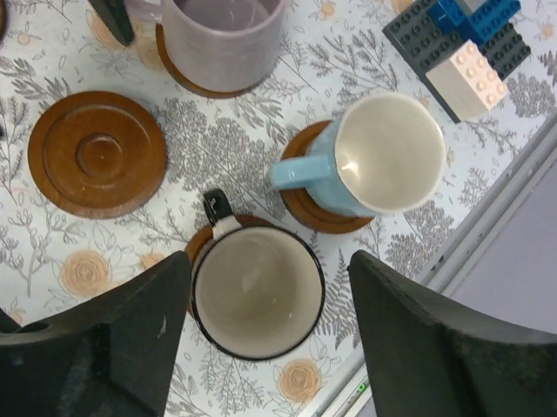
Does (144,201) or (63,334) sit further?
(144,201)

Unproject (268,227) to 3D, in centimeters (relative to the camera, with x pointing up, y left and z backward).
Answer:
(-1.2, 0.7, -25.0)

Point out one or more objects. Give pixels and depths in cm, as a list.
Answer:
- white mug (256, 291): 32.4 cm

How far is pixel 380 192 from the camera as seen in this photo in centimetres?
28.0

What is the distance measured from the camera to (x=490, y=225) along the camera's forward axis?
17.19 inches

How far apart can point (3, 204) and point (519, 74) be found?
54.0 cm

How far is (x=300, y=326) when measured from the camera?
0.840 feet

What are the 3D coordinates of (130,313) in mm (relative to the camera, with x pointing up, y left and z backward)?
(-24, 34, -86)

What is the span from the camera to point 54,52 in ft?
1.051

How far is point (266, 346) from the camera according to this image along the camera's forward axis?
0.250 meters

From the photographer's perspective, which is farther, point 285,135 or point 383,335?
point 285,135

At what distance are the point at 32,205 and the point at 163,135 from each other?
0.406ft

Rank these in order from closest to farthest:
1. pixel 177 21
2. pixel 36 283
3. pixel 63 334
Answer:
pixel 63 334, pixel 177 21, pixel 36 283

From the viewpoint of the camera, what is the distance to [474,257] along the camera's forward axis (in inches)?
17.15

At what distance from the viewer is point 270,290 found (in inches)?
12.66

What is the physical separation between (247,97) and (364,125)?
0.125 metres

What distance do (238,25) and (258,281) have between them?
9.49 inches

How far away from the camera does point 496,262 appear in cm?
42.4
